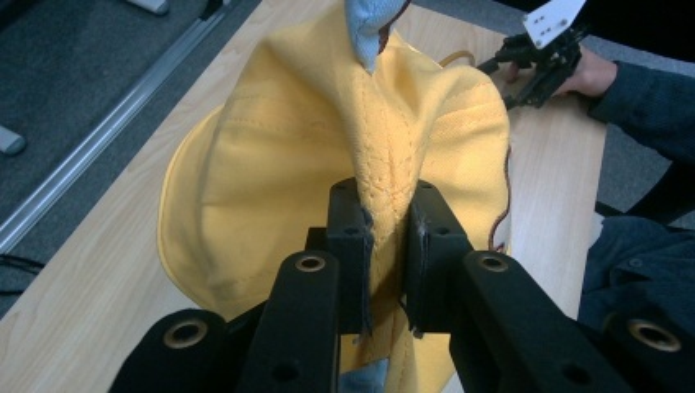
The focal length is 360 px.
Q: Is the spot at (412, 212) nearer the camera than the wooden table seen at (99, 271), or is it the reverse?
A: The spot at (412, 212).
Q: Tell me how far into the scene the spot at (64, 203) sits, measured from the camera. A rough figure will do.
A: Around 1.11 m.
